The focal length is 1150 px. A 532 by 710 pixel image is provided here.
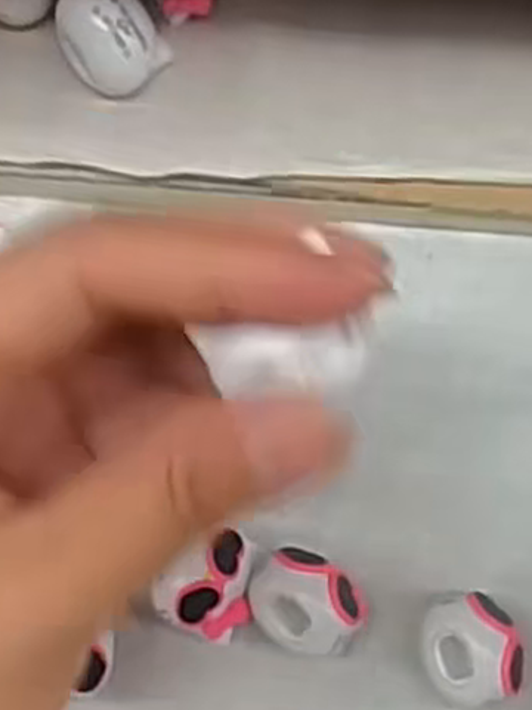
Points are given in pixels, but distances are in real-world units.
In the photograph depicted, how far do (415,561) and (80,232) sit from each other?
0.14 meters

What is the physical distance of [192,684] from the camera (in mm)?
262

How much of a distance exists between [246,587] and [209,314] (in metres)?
0.12

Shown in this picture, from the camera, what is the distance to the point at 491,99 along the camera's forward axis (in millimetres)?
281

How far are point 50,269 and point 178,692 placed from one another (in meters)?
0.14

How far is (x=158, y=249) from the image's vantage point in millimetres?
154

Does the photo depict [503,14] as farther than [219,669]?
Yes

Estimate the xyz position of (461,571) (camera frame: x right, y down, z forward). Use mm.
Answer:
(46, 50, 262)

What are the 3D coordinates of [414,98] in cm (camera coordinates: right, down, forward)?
(3.6, -6.1, 28.3)

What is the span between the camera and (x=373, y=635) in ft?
0.86

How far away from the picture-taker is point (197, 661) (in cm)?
26.3

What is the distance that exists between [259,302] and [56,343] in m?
0.03

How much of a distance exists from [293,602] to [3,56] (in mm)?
153

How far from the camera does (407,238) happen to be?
287 millimetres

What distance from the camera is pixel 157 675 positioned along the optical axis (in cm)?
26.3

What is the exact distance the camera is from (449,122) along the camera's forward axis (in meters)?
0.28

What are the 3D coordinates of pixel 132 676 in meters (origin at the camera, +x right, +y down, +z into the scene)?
(-0.031, 0.075, 0.263)

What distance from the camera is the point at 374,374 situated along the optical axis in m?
0.28

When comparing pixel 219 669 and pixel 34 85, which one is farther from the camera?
pixel 34 85
